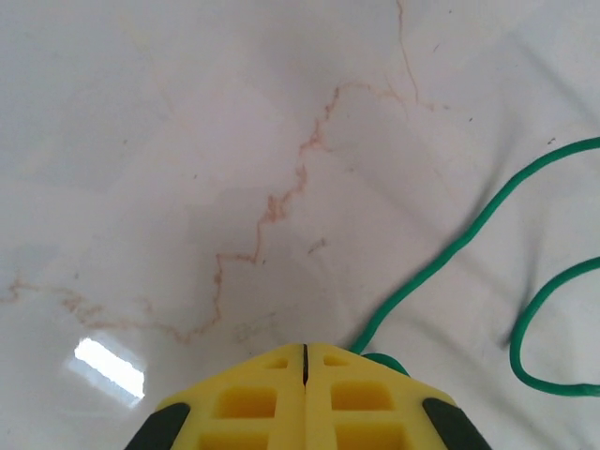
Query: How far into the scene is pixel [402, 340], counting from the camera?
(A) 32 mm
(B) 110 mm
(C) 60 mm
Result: B
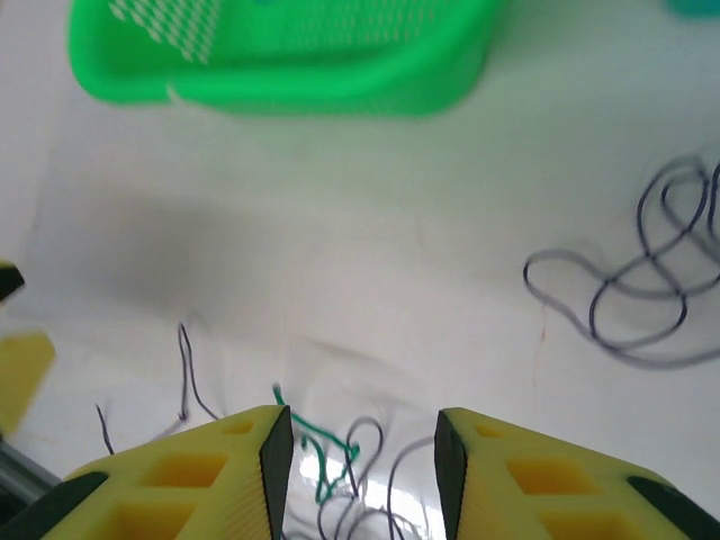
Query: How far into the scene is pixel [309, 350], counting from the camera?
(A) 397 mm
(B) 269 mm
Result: B
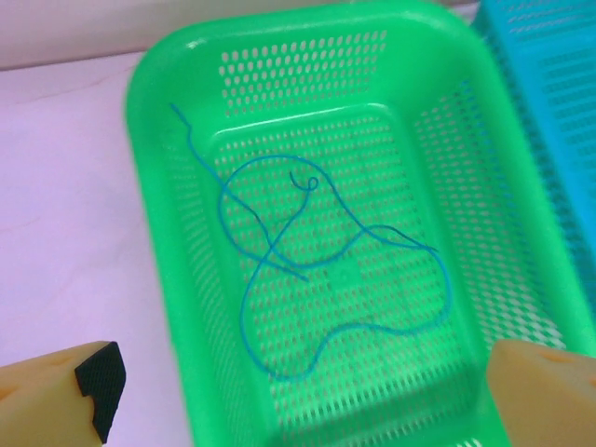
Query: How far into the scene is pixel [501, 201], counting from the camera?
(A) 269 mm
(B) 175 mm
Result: A
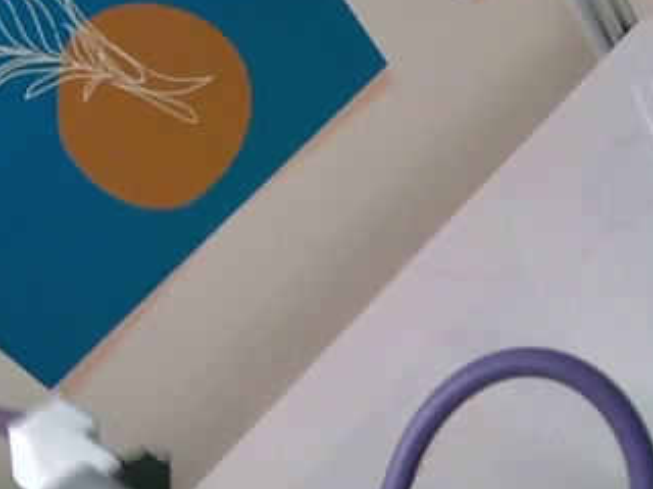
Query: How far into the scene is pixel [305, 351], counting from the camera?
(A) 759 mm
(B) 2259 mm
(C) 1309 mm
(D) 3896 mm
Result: A
